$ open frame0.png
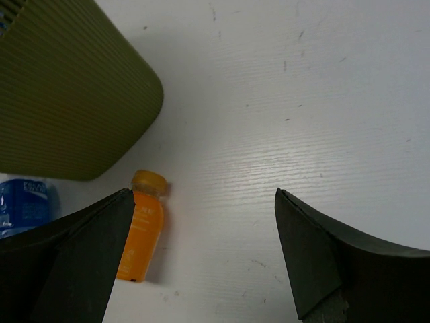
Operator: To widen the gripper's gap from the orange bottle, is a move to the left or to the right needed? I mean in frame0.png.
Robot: right
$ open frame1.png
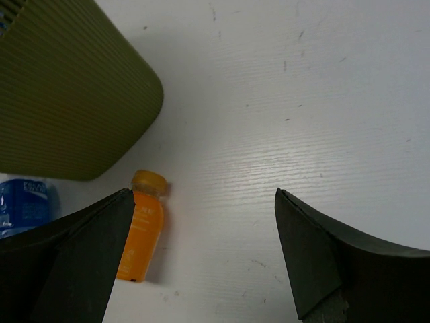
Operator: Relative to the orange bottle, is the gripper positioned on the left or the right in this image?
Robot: right
